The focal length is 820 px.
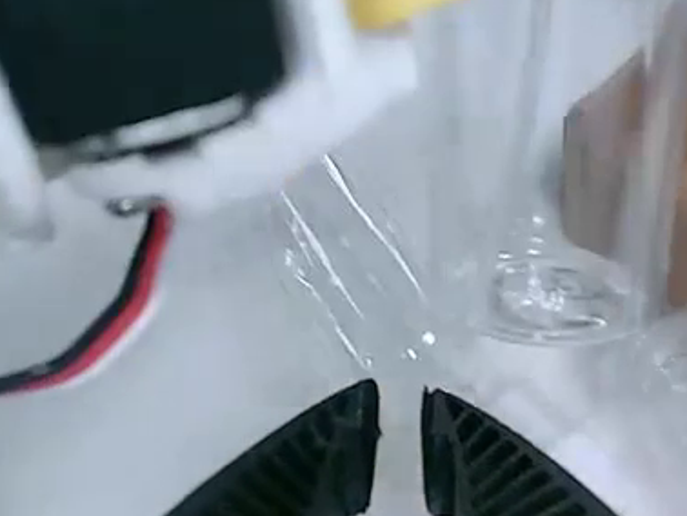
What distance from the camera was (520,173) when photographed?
1.002 feet

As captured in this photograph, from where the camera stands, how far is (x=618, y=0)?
0.359 metres

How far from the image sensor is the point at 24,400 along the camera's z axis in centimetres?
27.8

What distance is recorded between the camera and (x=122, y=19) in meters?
0.077

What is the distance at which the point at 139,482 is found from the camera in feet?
0.819

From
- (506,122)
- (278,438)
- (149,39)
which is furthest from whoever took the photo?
(506,122)

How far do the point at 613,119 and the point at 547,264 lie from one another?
0.181 ft

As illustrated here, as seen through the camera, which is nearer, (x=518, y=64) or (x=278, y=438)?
(x=278, y=438)

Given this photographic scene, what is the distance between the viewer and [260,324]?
282 mm

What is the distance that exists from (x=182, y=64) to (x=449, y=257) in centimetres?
21.3

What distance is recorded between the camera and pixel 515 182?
0.993ft

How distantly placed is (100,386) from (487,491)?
0.653 feet

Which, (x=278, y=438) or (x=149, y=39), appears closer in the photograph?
(x=149, y=39)

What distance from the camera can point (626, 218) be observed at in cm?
25.5

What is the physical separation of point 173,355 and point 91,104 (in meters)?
0.208

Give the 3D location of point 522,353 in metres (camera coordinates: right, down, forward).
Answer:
(0.057, 0.030, 0.254)

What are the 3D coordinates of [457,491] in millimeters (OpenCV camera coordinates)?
(15, 30, 105)

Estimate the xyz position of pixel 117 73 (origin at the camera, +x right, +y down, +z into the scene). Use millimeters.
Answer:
(-21, -17, 79)

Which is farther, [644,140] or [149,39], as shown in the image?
[644,140]

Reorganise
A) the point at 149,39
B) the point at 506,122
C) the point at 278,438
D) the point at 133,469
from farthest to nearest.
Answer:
the point at 506,122 > the point at 133,469 > the point at 278,438 > the point at 149,39

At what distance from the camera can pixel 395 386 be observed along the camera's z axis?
256 millimetres

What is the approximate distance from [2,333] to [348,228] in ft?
0.409

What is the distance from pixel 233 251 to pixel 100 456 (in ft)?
0.285
